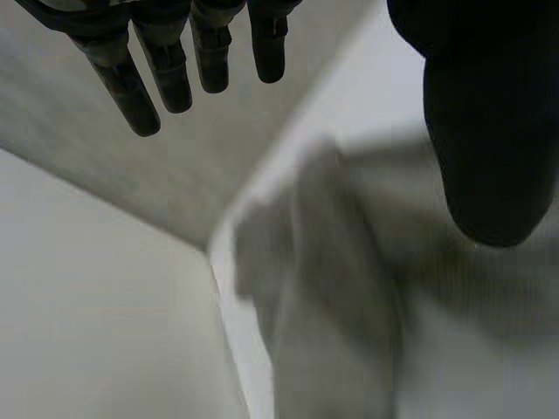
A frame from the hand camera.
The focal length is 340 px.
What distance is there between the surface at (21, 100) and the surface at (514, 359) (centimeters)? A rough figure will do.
62cm
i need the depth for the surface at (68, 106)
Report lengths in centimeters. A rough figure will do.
50cm
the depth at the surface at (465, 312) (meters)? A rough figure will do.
0.21m
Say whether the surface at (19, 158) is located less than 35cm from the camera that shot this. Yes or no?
no
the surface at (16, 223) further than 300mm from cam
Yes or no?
yes
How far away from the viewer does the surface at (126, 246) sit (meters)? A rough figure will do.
0.50m
